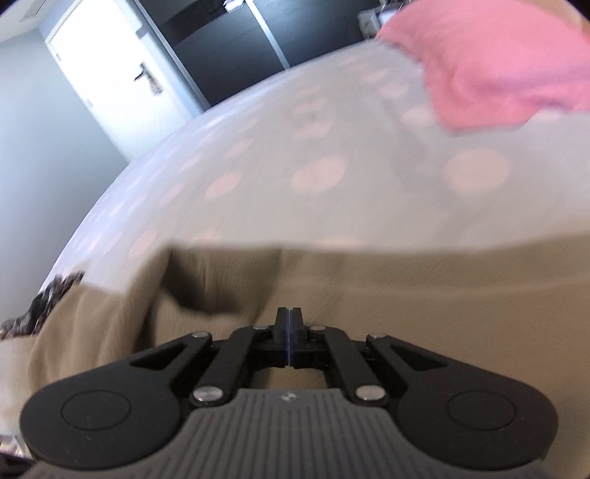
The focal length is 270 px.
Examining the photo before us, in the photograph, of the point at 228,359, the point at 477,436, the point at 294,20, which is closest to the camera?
the point at 477,436

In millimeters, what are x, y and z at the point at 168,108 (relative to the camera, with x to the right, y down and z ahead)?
(-1094, -1251, 2046)

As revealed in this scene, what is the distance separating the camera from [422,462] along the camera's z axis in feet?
0.117

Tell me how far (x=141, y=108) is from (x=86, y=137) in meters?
0.635

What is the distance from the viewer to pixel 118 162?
75.02 inches

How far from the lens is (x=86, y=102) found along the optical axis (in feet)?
5.380

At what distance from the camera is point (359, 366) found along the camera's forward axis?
0.070 m

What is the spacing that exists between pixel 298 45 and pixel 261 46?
0.949 feet

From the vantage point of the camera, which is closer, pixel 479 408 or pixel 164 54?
pixel 479 408

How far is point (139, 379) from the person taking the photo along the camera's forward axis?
0.182 feet

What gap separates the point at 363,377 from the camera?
0.210 feet

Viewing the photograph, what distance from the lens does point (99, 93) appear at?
1.733 m

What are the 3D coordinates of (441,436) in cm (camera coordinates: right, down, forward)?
(3.1, 3.9, 4.2)

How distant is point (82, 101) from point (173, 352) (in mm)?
2608

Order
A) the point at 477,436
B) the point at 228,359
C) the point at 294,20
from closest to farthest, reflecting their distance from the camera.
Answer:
1. the point at 477,436
2. the point at 228,359
3. the point at 294,20

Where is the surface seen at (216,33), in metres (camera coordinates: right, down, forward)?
(-0.590, -1.687, 1.608)

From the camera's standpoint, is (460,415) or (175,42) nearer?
(460,415)

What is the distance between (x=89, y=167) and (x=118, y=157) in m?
0.315

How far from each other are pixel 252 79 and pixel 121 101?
1.279m

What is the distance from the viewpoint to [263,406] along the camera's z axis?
0.174 ft

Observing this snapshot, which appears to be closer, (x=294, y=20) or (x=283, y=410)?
(x=283, y=410)

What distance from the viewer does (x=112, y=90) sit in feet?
6.074

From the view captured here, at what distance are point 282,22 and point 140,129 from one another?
1.608 m
